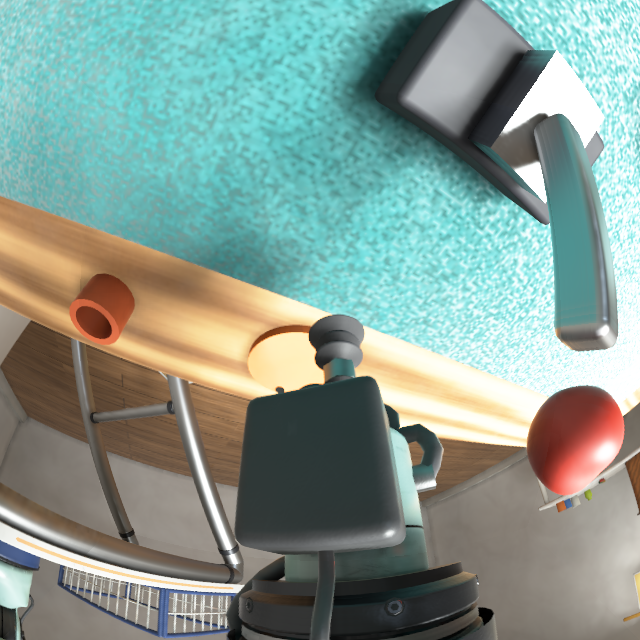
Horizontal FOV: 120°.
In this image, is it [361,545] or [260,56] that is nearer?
[361,545]

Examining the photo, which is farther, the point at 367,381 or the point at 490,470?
the point at 490,470

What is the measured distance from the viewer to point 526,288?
19.7 cm

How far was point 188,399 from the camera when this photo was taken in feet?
2.19

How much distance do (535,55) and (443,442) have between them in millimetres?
2515

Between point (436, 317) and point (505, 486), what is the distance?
363.1 cm

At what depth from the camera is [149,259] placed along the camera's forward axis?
180 mm

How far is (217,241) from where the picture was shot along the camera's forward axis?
16.7 cm

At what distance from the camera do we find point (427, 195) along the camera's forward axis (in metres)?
0.15

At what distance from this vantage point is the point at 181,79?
10.4 cm

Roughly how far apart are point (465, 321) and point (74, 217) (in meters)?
0.29

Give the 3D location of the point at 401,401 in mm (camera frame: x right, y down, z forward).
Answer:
(84, 84, 302)

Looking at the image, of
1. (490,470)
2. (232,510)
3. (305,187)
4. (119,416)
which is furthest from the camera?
(490,470)

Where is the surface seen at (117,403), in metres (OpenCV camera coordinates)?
(-1.333, 0.550, 1.662)

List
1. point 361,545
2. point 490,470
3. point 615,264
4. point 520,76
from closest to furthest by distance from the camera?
point 361,545 < point 520,76 < point 615,264 < point 490,470

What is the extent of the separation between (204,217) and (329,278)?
83 millimetres

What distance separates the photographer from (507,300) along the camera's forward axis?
0.20m

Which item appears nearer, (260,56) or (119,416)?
(260,56)

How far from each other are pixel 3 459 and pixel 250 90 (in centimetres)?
353.6

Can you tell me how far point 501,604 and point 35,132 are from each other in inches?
164.07

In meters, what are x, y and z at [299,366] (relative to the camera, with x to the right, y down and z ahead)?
(-0.016, 0.037, 0.244)

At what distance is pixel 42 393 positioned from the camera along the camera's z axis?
1640mm

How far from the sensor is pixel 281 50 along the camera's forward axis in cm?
10.0
